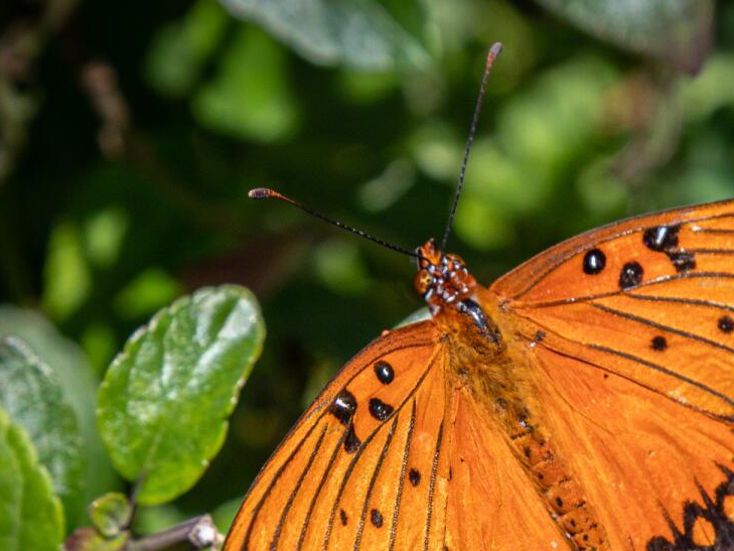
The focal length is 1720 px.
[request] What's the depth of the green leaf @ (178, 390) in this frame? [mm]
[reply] The camera is 155 millimetres from the green leaf @ (178, 390).
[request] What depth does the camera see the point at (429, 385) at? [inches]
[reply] Maybe 6 inches.
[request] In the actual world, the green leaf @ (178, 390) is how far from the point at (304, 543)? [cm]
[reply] Around 2 centimetres, point to point.
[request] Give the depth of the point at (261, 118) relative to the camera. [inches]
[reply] Maybe 8 inches.
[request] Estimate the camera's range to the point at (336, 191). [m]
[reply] 0.21 metres or so.
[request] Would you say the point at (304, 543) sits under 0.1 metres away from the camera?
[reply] no
